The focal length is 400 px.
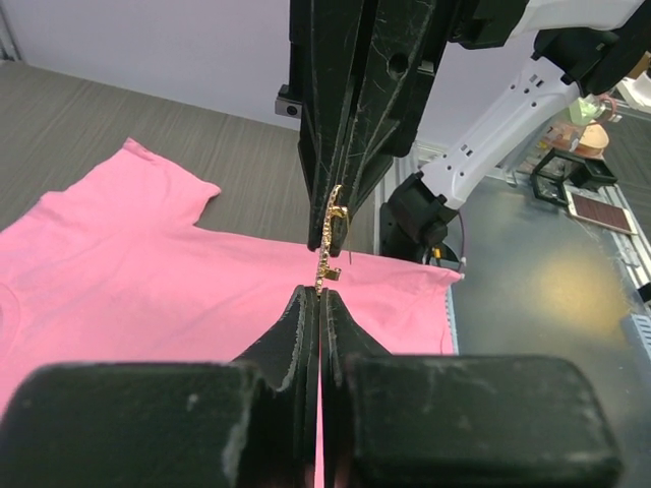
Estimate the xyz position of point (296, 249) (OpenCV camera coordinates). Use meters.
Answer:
(-0.045, 0.005, 0.598)

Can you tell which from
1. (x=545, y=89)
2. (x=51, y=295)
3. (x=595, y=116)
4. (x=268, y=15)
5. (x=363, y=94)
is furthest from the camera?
(x=595, y=116)

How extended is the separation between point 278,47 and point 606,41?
0.494 metres

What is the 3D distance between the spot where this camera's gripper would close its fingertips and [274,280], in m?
0.418

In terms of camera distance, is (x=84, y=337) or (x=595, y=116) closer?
(x=84, y=337)

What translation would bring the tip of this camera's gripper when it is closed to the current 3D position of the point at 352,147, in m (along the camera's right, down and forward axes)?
(0.014, -0.058, 0.013)

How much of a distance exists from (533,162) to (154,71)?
0.793 metres

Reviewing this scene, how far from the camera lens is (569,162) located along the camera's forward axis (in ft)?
2.728

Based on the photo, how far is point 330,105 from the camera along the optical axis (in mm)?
163

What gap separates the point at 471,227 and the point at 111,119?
0.664 m

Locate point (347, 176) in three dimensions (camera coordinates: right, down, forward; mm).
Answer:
(9, -29, 164)

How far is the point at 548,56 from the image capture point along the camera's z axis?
434mm

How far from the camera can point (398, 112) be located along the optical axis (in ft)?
0.633

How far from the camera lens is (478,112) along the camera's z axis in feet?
2.546

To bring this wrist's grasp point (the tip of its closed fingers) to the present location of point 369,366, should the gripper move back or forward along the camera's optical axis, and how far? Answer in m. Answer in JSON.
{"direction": "back", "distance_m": 0.115}

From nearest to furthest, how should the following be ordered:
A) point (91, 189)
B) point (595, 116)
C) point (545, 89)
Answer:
point (545, 89) < point (91, 189) < point (595, 116)

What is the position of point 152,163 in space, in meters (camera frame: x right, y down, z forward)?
(-0.281, -0.134, 0.641)

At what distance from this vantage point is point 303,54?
19.5 centimetres

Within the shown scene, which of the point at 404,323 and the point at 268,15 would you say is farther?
the point at 268,15

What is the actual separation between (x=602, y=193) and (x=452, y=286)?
0.519 metres

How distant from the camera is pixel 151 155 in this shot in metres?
0.647

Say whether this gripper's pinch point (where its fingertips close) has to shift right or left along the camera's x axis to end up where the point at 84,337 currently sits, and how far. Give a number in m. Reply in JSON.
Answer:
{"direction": "left", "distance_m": 0.278}

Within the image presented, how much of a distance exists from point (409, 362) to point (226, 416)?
0.016 m

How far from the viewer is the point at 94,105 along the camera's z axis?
698 mm

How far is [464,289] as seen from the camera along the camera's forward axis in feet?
2.076

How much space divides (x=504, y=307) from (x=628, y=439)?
229 mm

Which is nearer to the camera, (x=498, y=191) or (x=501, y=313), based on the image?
(x=501, y=313)
